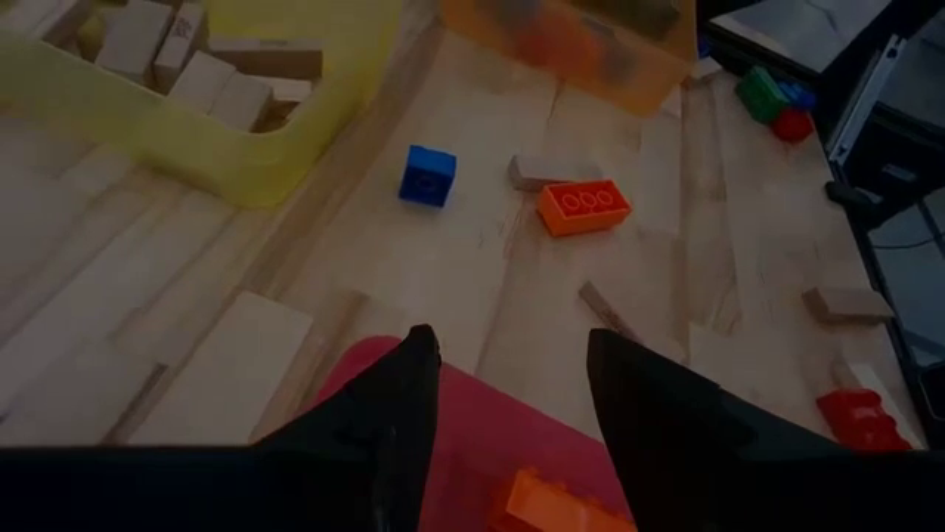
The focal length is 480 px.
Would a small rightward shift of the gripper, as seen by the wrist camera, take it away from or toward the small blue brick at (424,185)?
Away from.
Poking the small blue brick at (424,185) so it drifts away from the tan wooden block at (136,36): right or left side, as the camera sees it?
Left.
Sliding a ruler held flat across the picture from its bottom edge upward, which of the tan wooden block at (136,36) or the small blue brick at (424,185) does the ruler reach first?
The small blue brick.
